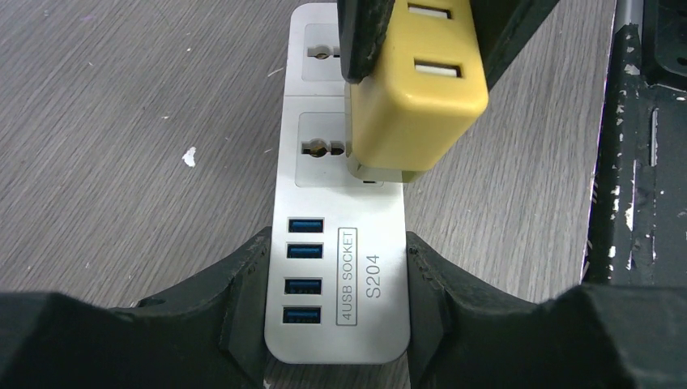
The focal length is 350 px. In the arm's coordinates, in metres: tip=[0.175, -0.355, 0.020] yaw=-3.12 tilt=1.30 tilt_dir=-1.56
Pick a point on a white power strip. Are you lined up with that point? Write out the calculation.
White power strip: pixel (337, 318)
Where the gripper would land, going straight down: (337, 238)
Error right in the picture ~ 0.000 m
Error up in the picture ~ -0.034 m
Picture right, in the arm's axes = (cos(yaw), sin(yaw)) = (cos(-3.12), sin(-3.12)) = (-1.000, -0.022)
Picture up, in the arm's axes = (-sin(yaw), cos(yaw)) = (0.022, -1.000)
Move = error right * picture right + error up * picture up = 0.000 * (-1.000, -0.022) + (-0.034) * (0.022, -1.000) = (-0.001, 0.034) m
Goal = tip + move = (0.175, -0.355) + (-0.001, 0.034) = (0.174, -0.321) m
Distance to move = sqrt((-0.001)**2 + 0.034**2) = 0.034 m
Lined up (within 0.02 m)? 0.034 >= 0.02, so no
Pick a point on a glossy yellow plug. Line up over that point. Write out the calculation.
Glossy yellow plug: pixel (416, 104)
Where the gripper would land, going straight down: (337, 238)
Error right in the picture ~ 0.015 m
Error up in the picture ~ 0.005 m
Picture right, in the arm's axes = (cos(yaw), sin(yaw)) = (cos(-3.12), sin(-3.12)) = (-1.000, -0.022)
Picture up, in the arm's axes = (-sin(yaw), cos(yaw)) = (0.022, -1.000)
Move = error right * picture right + error up * picture up = 0.015 * (-1.000, -0.022) + 0.005 * (0.022, -1.000) = (-0.015, -0.005) m
Goal = tip + move = (0.175, -0.355) + (-0.015, -0.005) = (0.160, -0.360) m
Distance to move = sqrt((-0.015)**2 + (-0.005)**2) = 0.016 m
Already lined up (within 0.02 m)? 0.016 < 0.02, so yes
